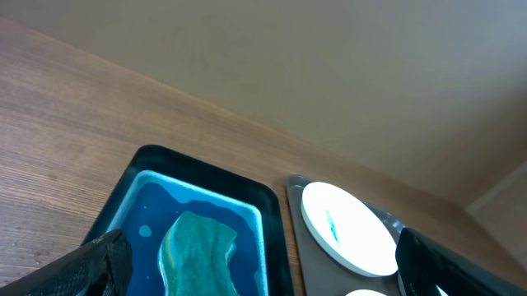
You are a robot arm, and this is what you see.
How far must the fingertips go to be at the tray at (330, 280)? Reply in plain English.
The tray at (330, 280) is 29.6 cm away.

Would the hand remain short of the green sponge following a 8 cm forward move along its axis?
yes

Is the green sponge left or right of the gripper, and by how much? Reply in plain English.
6.2 cm to the left.

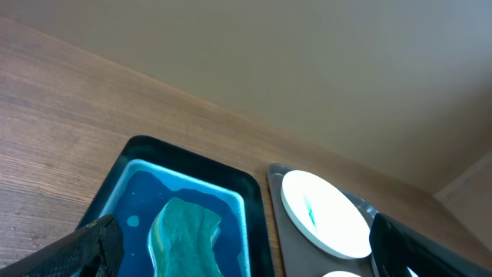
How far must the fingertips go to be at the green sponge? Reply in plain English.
The green sponge is 17.6 cm away.

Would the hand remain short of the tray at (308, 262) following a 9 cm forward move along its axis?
yes

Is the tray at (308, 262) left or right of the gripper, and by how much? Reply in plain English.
8.6 cm to the right.

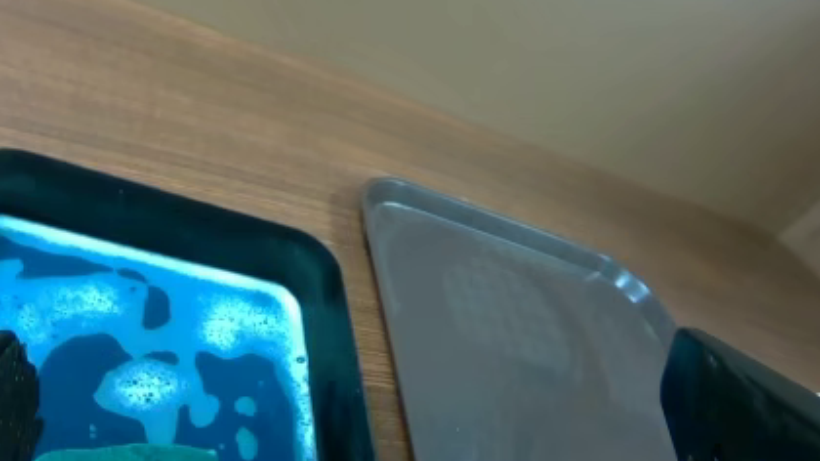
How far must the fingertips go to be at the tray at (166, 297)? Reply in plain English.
The tray at (166, 297) is 23.7 cm away.

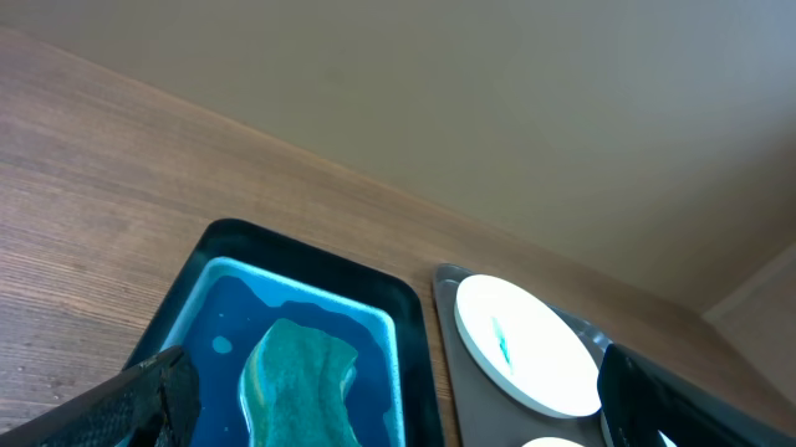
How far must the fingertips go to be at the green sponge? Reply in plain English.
The green sponge is 17.3 cm away.

